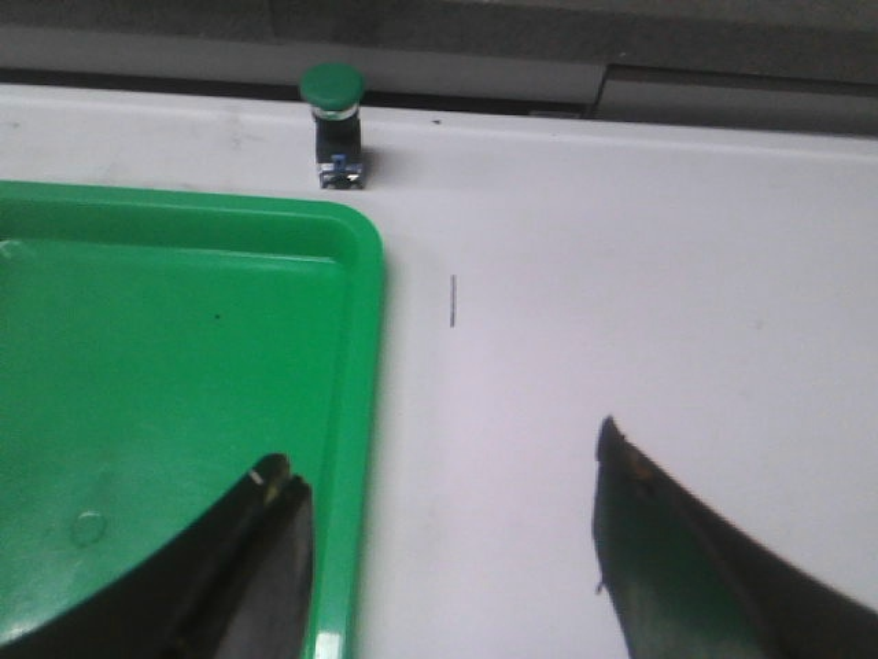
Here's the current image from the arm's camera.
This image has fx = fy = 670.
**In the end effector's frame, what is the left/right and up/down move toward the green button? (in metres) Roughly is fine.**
Shift 0.06 metres to the left and 0.06 metres up.

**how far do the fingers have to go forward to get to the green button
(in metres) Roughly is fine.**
0.32 metres more.

